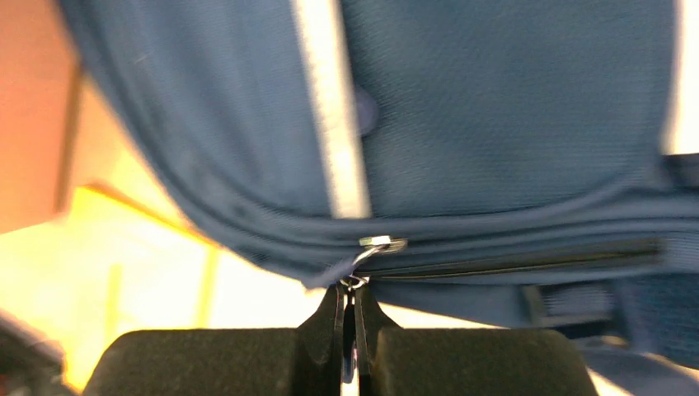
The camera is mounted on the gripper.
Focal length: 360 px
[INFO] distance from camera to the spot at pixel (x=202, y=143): 8.2 inches
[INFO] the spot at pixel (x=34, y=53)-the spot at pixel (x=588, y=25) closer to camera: the spot at pixel (x=588, y=25)
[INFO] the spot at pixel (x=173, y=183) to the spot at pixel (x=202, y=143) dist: 1.8 inches
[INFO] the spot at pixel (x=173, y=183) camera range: 9.2 inches
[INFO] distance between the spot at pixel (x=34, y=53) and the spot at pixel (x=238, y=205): 8.5 inches
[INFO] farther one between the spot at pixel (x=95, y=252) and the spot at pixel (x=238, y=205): the spot at pixel (x=95, y=252)
